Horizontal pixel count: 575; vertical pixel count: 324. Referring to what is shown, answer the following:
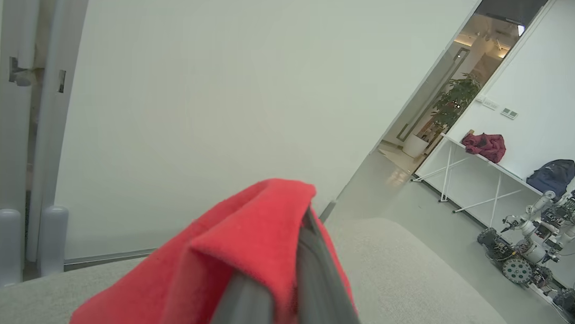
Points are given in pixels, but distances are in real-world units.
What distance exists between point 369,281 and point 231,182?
0.42m

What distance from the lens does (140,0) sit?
37.7 cm

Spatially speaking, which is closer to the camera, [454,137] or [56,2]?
[56,2]

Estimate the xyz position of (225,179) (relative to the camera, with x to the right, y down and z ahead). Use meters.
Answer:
(-0.170, 0.048, 0.702)

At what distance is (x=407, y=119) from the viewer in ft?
14.62

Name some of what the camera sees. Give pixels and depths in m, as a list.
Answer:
- white table [510,179]: 2.953 m
- seat [414,289]: 0.590 m

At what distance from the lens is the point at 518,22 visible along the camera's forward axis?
9.657 feet

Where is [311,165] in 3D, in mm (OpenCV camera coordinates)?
(85, 14, 905)

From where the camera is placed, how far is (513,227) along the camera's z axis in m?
2.60

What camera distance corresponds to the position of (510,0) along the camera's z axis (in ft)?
9.89

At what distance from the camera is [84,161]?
0.46 m

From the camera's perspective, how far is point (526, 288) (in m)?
2.35

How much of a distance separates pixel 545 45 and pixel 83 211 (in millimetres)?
4038

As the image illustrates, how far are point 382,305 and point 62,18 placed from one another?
0.70 m

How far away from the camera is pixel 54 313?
0.24m

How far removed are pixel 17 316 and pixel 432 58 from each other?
1171 millimetres

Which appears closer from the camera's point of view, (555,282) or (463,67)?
(555,282)

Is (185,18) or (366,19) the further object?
(366,19)
